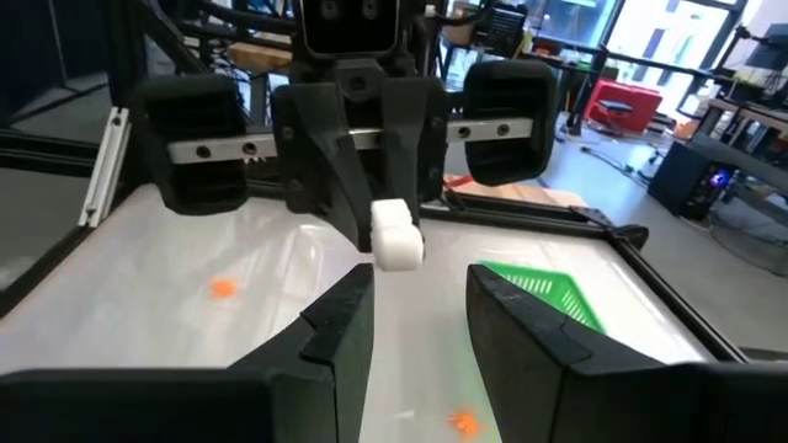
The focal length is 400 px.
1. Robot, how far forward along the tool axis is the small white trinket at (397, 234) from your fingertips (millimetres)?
approximately 17 mm
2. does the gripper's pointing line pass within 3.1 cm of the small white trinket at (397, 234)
yes
